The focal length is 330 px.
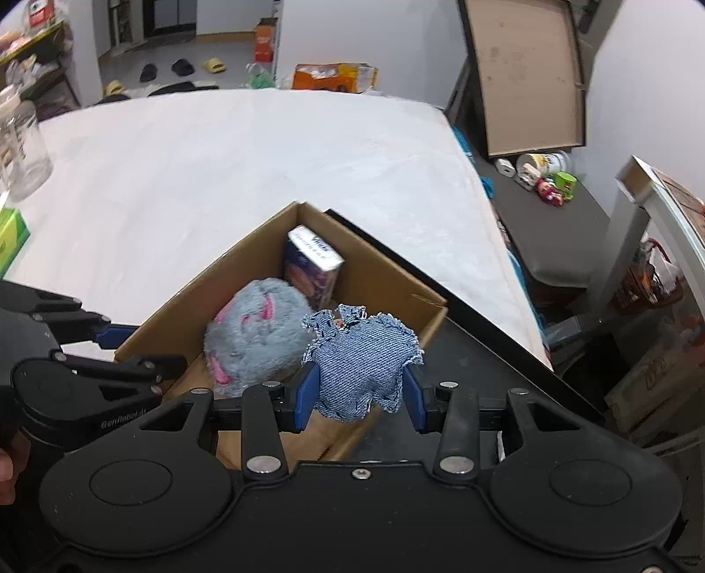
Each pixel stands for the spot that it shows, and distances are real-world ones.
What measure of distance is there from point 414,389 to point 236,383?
165 millimetres

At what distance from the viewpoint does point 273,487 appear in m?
0.05

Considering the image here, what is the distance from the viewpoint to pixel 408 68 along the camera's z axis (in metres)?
1.30

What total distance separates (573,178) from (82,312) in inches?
34.48

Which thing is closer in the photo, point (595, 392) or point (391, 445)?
point (391, 445)

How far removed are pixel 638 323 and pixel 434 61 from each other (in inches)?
55.89

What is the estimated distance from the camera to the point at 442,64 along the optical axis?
4.247 ft

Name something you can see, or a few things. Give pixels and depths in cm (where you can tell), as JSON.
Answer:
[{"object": "green packet", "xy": [11, 240]}, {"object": "box", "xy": [397, 282], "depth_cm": 26.1}, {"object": "glass jar", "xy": [20, 150]}, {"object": "frayed denim pouch", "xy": [361, 366], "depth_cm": 14.0}]

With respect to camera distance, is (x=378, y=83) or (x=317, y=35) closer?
(x=317, y=35)

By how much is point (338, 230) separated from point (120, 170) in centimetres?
41.3

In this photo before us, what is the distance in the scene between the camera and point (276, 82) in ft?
4.23

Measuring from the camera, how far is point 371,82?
4.279 ft

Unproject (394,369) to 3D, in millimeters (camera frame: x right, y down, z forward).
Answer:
(15, 34, 140)

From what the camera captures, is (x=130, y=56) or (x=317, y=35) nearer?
(x=317, y=35)

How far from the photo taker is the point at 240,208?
392 millimetres

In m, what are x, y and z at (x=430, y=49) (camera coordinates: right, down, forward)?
(0.331, -1.152, 1.223)

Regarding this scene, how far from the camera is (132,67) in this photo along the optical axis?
4.955ft

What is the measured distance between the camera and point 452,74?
4.418ft
